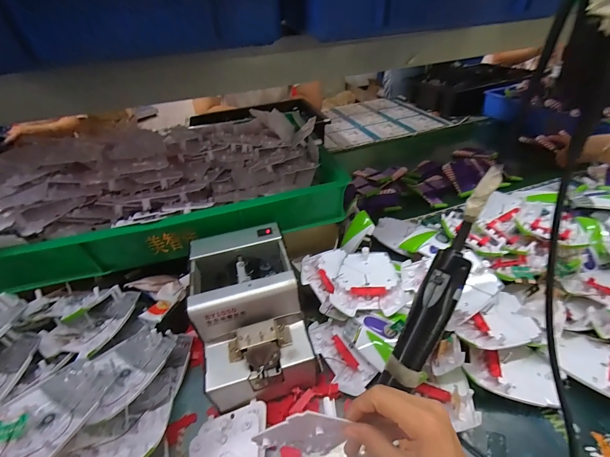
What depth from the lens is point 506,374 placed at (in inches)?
13.50

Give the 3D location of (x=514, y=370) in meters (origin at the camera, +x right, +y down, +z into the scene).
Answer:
(0.258, 0.176, 0.346)

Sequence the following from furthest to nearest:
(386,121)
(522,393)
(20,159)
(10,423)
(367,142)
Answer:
(386,121) > (367,142) > (20,159) > (522,393) > (10,423)

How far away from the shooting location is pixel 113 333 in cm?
36.4

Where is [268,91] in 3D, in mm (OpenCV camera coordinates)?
(-156, -579, 1184)

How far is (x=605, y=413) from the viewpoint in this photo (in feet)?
1.065

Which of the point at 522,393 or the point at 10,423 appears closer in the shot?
the point at 10,423

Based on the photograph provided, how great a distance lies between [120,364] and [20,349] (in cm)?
11.0

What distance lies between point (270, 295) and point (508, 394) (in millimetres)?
298

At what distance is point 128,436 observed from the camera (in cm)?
29.2

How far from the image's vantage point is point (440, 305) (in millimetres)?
292

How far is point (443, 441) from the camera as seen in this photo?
199mm

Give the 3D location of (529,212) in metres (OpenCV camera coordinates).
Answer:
(0.407, -0.029, 0.509)

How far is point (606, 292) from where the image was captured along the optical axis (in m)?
0.382

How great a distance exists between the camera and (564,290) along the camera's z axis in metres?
0.407

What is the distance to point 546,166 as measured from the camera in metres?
0.863

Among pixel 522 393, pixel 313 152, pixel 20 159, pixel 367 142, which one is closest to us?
pixel 522 393

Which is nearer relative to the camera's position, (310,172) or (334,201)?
(334,201)

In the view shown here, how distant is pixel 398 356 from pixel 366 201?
0.408 meters

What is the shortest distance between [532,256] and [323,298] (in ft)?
1.060

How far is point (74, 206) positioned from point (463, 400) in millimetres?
556

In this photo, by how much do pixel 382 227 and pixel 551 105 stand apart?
2.250 ft

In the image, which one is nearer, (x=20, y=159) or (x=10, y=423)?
(x=10, y=423)
